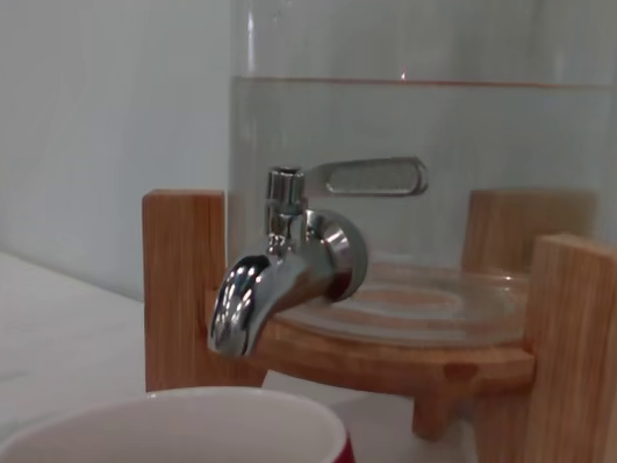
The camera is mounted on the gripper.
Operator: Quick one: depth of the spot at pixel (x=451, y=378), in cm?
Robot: 22.9
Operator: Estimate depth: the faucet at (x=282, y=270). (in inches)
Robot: 8.4
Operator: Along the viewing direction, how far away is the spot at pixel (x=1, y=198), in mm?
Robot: 746
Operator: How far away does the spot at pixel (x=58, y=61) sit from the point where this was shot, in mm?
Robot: 638
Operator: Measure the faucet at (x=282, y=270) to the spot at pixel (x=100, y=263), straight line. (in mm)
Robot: 473
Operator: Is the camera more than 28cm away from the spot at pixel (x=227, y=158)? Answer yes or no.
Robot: yes
